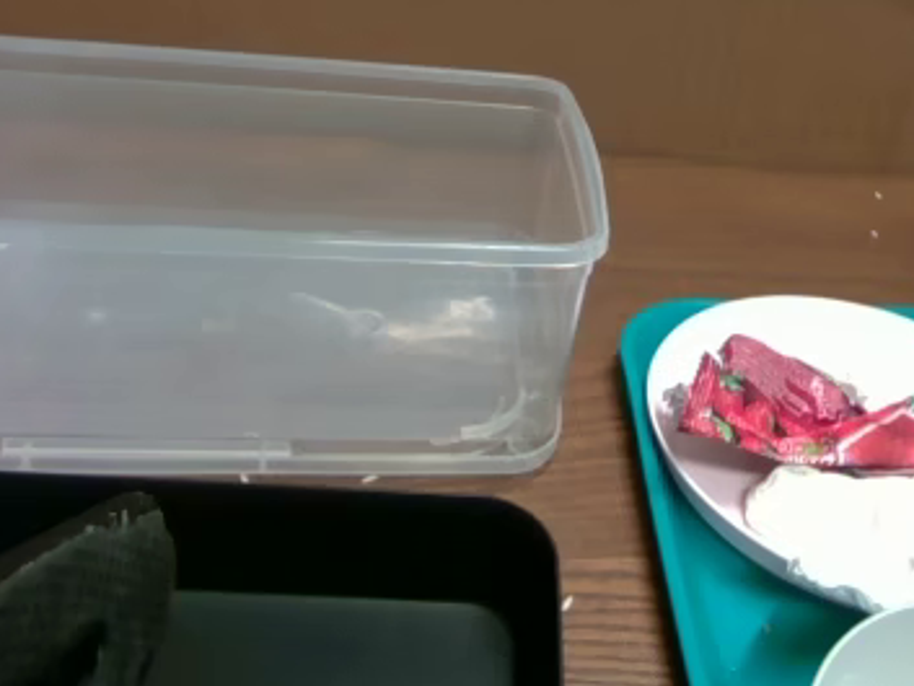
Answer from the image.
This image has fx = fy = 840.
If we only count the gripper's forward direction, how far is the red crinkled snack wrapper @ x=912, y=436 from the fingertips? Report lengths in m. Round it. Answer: ~0.20 m.
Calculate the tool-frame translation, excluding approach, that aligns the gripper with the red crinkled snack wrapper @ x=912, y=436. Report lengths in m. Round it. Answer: Right 0.13 m / down 0.14 m.
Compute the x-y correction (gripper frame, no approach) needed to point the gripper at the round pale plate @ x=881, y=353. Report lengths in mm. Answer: Right 151 mm / down 161 mm.
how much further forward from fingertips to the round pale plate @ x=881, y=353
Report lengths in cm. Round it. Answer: ~28 cm.
